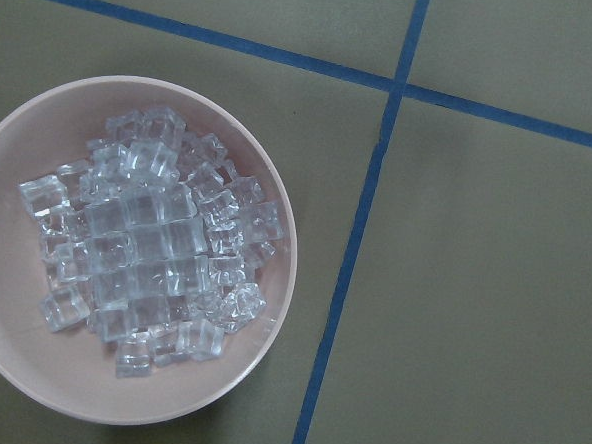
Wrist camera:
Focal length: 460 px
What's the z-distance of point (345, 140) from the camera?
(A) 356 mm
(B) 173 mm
A
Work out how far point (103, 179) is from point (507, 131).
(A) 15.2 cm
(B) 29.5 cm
B
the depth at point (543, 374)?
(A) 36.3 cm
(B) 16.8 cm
A
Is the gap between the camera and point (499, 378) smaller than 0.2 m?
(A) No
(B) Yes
A
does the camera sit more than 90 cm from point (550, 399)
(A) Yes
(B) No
B
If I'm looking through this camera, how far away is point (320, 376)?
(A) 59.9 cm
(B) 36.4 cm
B
